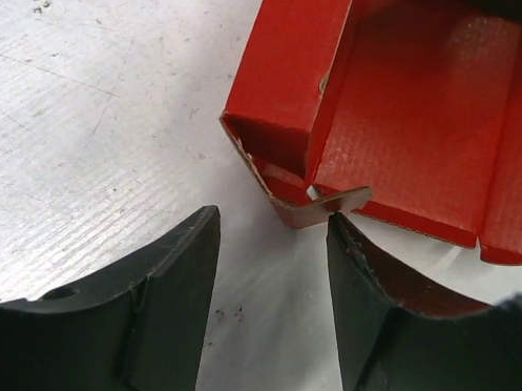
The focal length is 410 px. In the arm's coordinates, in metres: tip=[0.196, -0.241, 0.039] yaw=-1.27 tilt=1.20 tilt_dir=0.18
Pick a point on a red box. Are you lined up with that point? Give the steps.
Red box: pixel (382, 96)
Spot straight below the gripper: (255, 229)
Offset right in the image ≈ 0.051 m
Offset up in the image ≈ 0.060 m
Image right, in the arm's axes = (cos(yaw), sin(yaw)) = (cos(-1.27), sin(-1.27)) = (0.296, -0.955)
Image up, in the arm's axes = (-sin(yaw), cos(yaw)) = (0.955, 0.296)
Move = offset right × image right + offset up × image up = 0.051 × (0.296, -0.955) + 0.060 × (0.955, 0.296) = (0.072, -0.031) m
New position = tip + move = (0.196, -0.241) + (0.072, -0.031) = (0.268, -0.272) m
Length of the move = √(0.072² + (-0.031)²) = 0.078 m
Lined up (within 0.02 m)? 0.078 ≥ 0.02, so no
